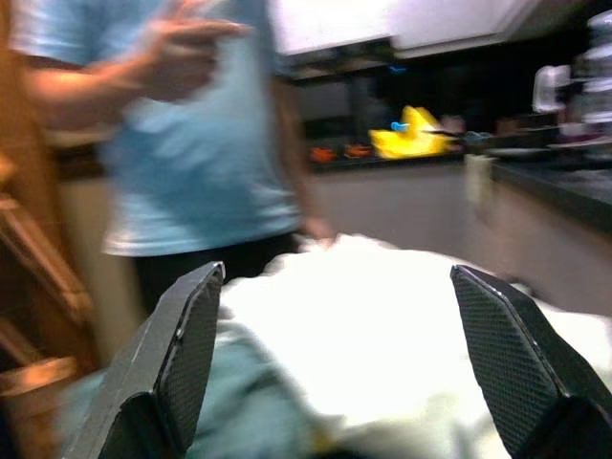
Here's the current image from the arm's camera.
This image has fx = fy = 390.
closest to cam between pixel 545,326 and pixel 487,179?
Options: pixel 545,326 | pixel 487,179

pixel 545,326

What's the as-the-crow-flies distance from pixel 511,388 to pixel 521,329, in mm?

13 millimeters.

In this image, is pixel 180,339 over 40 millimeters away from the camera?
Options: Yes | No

Yes

